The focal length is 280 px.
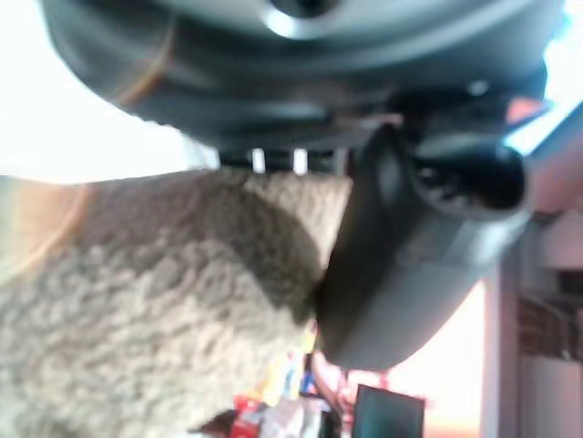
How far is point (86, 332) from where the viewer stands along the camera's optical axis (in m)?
0.07

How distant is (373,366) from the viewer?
0.277 feet

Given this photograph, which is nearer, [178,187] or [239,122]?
[239,122]

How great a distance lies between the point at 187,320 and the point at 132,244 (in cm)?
2.5

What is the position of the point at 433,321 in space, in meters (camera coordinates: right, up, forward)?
(0.032, -0.024, 0.071)

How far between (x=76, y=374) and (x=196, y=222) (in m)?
0.05

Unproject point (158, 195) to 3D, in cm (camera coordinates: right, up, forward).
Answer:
(-4.5, 1.0, 8.3)

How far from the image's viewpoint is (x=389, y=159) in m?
0.06

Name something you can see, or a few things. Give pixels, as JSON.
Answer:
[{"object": "cloth", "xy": [155, 300]}]

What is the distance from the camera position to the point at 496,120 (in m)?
0.05

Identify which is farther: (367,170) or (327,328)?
(327,328)

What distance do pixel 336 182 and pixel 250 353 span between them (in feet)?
0.22

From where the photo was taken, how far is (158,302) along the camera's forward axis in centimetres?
7.2

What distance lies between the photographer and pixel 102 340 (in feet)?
0.23

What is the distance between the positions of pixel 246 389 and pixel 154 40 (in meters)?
0.09

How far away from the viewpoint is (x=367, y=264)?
64 mm

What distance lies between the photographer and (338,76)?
5.4 centimetres
